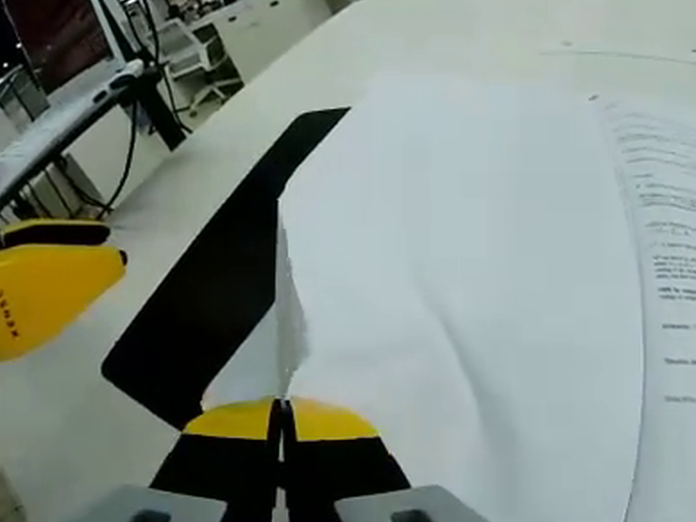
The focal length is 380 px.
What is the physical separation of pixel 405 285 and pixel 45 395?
0.263 m

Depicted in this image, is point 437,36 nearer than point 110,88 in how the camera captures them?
No

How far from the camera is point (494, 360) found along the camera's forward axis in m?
0.143

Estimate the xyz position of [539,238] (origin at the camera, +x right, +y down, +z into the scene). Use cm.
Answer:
(9.9, -1.0, 17.6)

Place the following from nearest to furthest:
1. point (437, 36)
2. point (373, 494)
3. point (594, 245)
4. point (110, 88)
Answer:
point (373, 494) → point (594, 245) → point (110, 88) → point (437, 36)

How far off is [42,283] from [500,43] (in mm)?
490

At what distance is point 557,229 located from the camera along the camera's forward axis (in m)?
0.175

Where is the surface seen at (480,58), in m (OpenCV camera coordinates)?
(0.160, -0.221, 0.365)

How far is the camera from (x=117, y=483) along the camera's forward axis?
0.476 ft

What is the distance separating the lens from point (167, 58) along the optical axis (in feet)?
8.474

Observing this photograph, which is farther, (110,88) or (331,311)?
(110,88)

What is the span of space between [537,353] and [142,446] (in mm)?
194

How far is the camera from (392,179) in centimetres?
24.6

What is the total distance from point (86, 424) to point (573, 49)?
22.20 inches

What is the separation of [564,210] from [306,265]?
0.149 metres

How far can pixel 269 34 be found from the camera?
219.3 centimetres

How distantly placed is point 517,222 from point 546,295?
0.162ft

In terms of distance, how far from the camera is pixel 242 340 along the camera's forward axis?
0.643 feet

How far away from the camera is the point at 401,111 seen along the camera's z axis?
0.309 metres

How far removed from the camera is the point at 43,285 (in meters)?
0.075

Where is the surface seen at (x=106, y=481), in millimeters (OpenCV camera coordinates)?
(-121, 123, 147)

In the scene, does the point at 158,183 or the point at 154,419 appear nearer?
the point at 154,419

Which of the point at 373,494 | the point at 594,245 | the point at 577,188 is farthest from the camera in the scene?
the point at 577,188
